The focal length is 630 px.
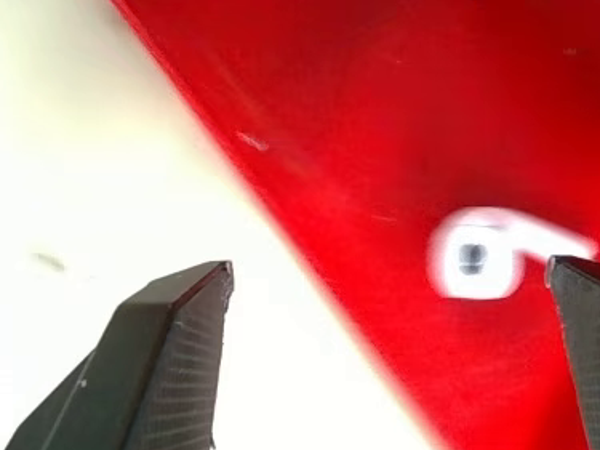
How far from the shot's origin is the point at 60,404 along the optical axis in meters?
0.069

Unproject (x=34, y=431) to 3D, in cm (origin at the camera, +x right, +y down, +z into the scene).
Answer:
(-2.7, 2.1, 6.7)

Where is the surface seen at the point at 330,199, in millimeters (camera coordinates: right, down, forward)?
(9, -7, 181)

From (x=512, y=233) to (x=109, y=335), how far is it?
12.9 cm

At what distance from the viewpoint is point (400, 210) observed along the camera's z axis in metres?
0.182

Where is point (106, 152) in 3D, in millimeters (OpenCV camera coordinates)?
(-53, -20, 179)

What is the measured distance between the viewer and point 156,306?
80mm

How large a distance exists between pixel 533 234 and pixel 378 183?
4.8 centimetres

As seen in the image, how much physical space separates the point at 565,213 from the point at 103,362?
0.501 feet

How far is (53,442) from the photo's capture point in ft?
0.213

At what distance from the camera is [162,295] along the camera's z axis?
8.6 centimetres

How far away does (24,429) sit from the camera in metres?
0.068

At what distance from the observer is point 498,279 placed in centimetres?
17.5

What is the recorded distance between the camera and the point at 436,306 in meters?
0.181

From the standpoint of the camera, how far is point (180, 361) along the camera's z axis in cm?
7.9
